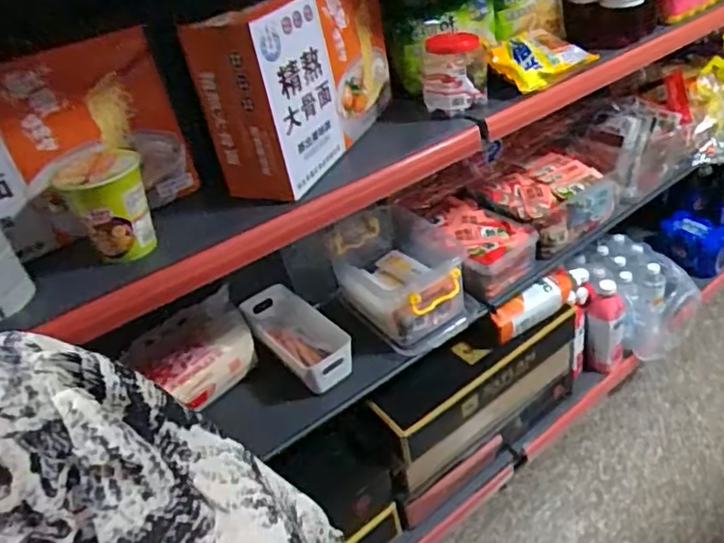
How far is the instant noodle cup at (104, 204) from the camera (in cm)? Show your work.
Edge pixels: (106, 147), (106, 260)
Real span ≈ 13.7 cm
Span in pixels = 260 - 147 = 113 px
Focal length ≈ 620 px
Depth = focal length · real span / span in pixels = 620 · 13.7 / 113 = 75.2 cm
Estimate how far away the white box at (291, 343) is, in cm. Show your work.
Edge pixels: (259, 292), (345, 378)
Real span ≈ 21.9 cm
Span in pixels = √((345 - 259)² + (378 - 292)²) = 122 px
Depth = focal length · real span / span in pixels = 620 · 21.9 / 122 = 111.3 cm
